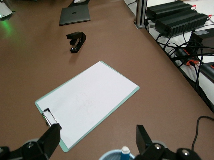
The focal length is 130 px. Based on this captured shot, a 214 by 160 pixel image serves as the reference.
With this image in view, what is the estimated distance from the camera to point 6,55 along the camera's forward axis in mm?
671

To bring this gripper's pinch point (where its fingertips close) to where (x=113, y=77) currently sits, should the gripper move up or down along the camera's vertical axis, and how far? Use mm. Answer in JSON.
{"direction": "up", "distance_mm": 72}

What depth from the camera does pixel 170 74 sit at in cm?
49.1

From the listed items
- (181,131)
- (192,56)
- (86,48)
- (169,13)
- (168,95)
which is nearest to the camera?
(181,131)

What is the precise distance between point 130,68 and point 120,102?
169 mm

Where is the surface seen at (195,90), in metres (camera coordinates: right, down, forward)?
(0.298, 0.034, 0.438)

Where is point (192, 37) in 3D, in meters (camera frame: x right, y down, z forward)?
(0.364, -0.188, 0.554)

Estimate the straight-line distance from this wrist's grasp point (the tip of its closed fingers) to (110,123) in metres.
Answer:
0.229

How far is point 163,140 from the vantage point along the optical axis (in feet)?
1.108

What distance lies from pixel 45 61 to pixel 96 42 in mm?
273

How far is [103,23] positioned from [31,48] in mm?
454

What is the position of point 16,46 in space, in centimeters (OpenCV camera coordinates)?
(-52.0, -19.2, 72.6)

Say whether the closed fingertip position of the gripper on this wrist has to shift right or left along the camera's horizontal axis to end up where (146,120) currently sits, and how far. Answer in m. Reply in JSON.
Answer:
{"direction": "right", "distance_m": 0.123}

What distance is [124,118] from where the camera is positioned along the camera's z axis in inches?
15.28

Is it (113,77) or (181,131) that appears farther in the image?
(113,77)

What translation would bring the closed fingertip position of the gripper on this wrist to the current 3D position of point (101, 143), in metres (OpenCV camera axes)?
(-0.005, 0.110, 0.181)

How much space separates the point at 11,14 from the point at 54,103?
1120 millimetres

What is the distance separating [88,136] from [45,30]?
29.75 inches

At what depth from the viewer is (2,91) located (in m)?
0.503

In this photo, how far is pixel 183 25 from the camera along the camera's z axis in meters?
0.646

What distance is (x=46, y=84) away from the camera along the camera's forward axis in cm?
50.8

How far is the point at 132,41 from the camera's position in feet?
2.184

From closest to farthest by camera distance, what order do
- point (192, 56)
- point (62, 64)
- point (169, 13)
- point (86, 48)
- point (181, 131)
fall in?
1. point (181, 131)
2. point (192, 56)
3. point (62, 64)
4. point (86, 48)
5. point (169, 13)

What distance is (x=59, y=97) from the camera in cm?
45.8

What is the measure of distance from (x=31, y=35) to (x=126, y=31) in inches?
23.08

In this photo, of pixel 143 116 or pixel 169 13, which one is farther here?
pixel 169 13

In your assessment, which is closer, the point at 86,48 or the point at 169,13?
the point at 86,48
